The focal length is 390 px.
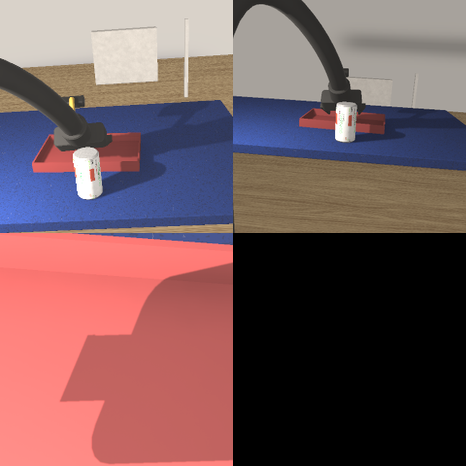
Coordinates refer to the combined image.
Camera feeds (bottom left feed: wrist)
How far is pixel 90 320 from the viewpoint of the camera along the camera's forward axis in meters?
0.222

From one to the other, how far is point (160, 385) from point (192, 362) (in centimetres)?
2.3

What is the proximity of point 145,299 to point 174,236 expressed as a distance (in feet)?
0.184

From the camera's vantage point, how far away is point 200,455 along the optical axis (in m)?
0.194

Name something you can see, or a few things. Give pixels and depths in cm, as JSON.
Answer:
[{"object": "tray", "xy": [75, 370], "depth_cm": 20.7}]

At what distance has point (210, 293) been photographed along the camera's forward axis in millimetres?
239

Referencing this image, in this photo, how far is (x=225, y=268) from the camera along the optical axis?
0.230m

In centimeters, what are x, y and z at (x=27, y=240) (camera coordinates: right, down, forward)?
(-4.9, -6.0, 21.1)

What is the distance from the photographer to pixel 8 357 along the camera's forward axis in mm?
206

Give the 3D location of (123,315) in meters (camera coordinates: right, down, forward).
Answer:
(0.004, -0.020, 0.226)

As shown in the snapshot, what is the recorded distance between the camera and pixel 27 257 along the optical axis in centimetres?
22.4

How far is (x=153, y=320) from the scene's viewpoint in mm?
226

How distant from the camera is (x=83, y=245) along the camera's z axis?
21.4 centimetres
